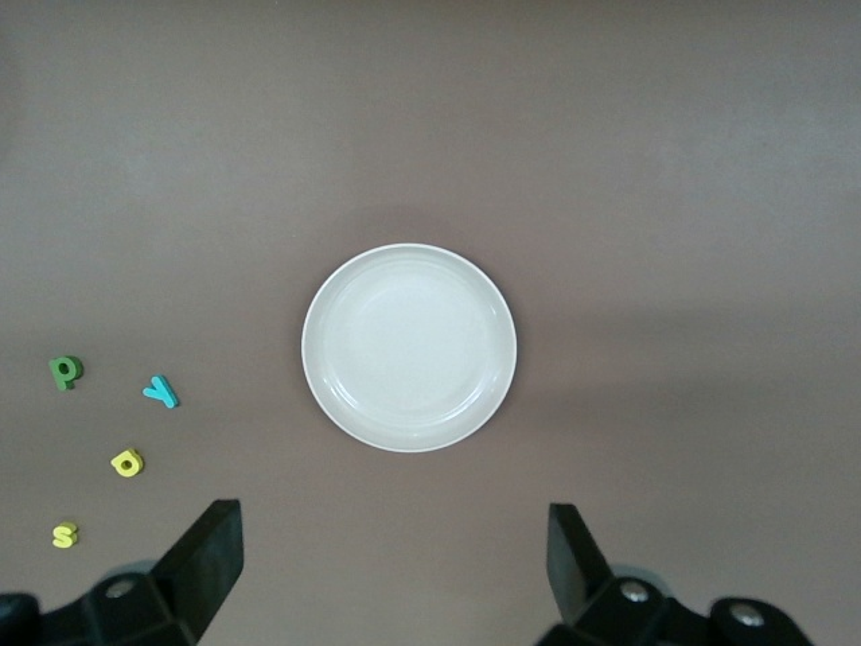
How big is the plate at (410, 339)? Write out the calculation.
Actual size ≈ 19.8 cm
Edges: (302, 347), (515, 347)
Apparent size = 515 - 302 = 213 px
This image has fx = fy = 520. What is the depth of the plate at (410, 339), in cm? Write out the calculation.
Depth = focal length * actual size / apparent size = 520 * 19.8 / 213 = 48.3 cm
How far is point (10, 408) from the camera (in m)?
0.520
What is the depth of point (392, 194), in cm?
47.9
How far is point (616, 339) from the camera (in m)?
0.502
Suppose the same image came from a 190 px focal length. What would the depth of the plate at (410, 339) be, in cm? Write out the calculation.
Depth = focal length * actual size / apparent size = 190 * 19.8 / 213 = 17.7 cm
